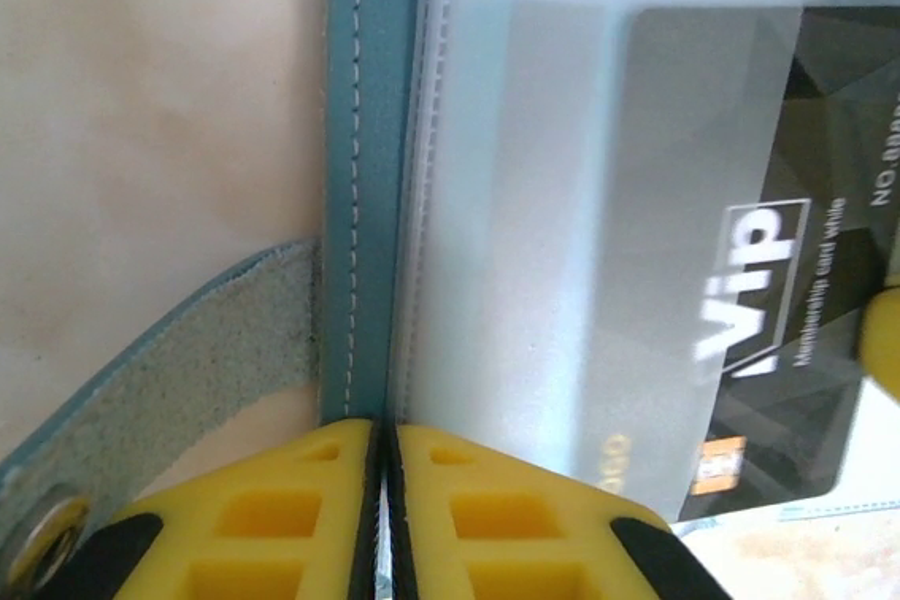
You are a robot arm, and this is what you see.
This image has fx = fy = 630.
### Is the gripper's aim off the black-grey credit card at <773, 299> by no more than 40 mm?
no

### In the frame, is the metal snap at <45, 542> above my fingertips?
no

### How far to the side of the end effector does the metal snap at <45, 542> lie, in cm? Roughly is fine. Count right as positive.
-3

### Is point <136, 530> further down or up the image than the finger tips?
down

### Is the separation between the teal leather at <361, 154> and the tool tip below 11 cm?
yes

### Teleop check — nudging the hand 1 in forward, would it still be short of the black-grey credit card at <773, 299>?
no

